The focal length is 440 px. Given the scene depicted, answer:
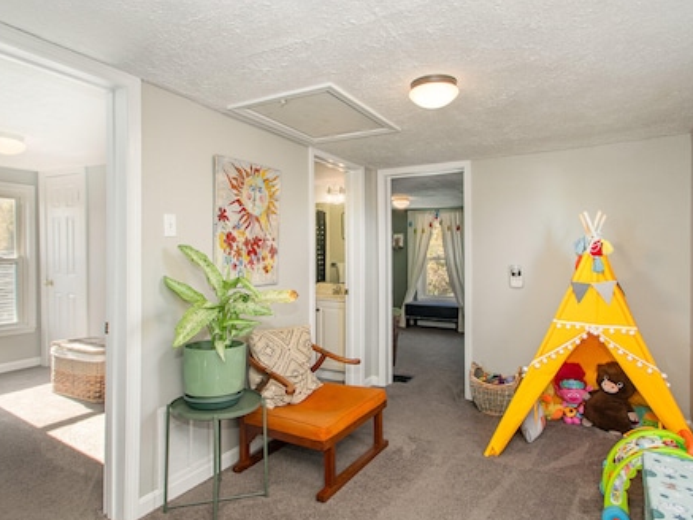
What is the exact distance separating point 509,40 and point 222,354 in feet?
6.17

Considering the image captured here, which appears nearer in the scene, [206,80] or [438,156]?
[206,80]

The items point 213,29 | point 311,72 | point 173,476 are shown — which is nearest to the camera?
point 213,29

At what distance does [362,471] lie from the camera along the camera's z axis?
2.70 meters

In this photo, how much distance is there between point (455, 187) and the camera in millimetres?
5880

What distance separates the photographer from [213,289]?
243cm

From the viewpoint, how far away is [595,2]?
1448 millimetres

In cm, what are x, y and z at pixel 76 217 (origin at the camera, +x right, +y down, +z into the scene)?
(-286, -46, 483)

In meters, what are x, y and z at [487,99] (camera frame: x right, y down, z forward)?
(0.80, -0.91, 2.42)

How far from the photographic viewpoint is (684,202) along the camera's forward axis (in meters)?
3.14

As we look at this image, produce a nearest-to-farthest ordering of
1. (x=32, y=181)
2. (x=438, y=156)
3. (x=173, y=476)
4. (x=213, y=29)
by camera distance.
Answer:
(x=213, y=29) → (x=173, y=476) → (x=438, y=156) → (x=32, y=181)

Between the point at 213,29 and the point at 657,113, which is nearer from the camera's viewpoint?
the point at 213,29

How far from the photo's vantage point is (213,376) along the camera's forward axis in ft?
7.25

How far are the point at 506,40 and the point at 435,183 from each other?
12.7 feet

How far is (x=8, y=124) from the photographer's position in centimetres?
338

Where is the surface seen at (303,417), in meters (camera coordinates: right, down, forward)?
(-0.23, 0.86, 2.49)

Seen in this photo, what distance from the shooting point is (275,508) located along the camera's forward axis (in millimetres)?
2354

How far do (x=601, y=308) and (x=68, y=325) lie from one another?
5.10 meters

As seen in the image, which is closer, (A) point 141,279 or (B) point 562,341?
(A) point 141,279

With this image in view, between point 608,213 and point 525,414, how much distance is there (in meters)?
1.74

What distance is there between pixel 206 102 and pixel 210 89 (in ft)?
0.68

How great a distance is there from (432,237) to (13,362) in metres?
5.88

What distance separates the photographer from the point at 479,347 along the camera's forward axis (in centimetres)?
400
